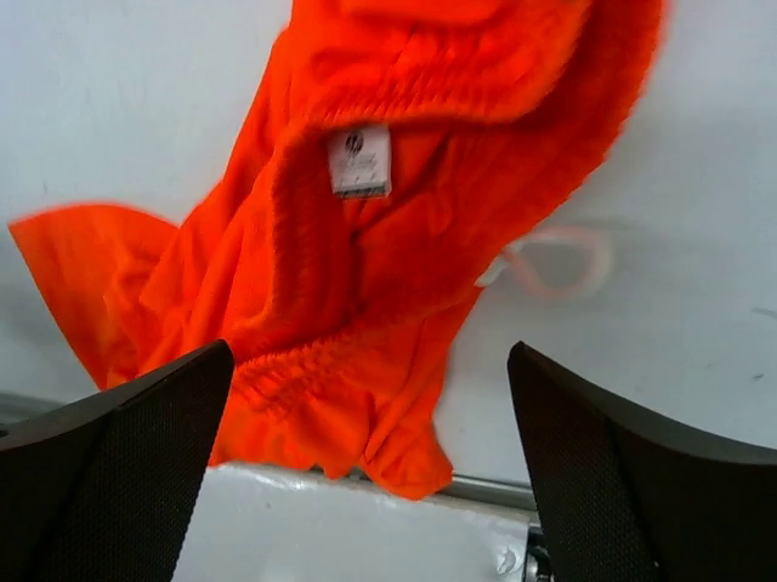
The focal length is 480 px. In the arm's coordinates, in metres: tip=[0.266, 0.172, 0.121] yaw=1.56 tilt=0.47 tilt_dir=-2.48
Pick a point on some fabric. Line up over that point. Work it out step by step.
Fabric: pixel (338, 300)
Where the gripper would land: (432, 245)
Offset right in the image ≈ -0.039 m
Offset up in the image ≈ -0.023 m
Image right, in the arm's axes = (cos(yaw), sin(yaw)) = (cos(1.56), sin(1.56)) = (0.011, 1.000)
Image up, in the arm's axes = (-sin(yaw), cos(yaw)) = (-1.000, 0.011)
Move = offset right × image right + offset up × image up = -0.039 × (0.011, 1.000) + (-0.023) × (-1.000, 0.011) = (0.023, -0.039) m
New position = tip + move = (0.266, 0.172) + (0.023, -0.039) = (0.289, 0.133) m
Distance to move = √(0.023² + (-0.039)²) = 0.045 m
Lined up already (within 0.02 m)? 0.045 ≥ 0.02, so no
